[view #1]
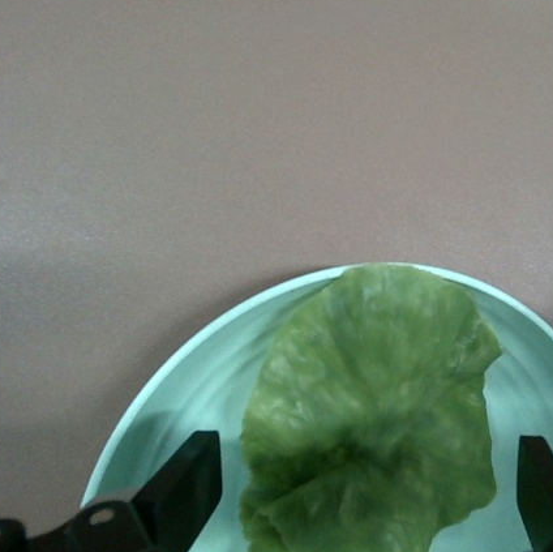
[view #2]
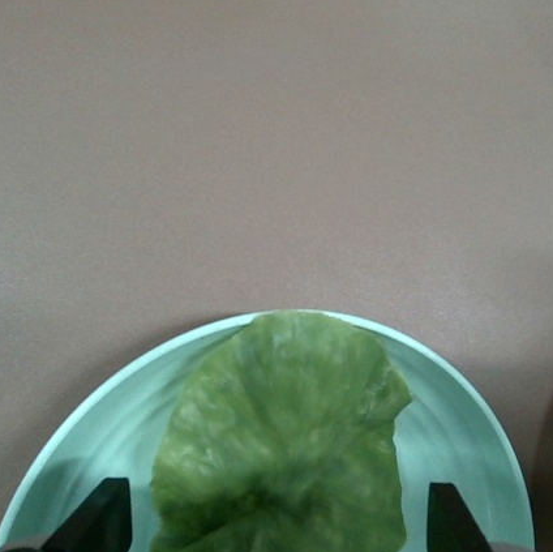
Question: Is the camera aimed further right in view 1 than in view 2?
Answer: no

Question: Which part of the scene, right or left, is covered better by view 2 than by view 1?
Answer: right

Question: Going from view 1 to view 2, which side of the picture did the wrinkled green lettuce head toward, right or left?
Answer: left

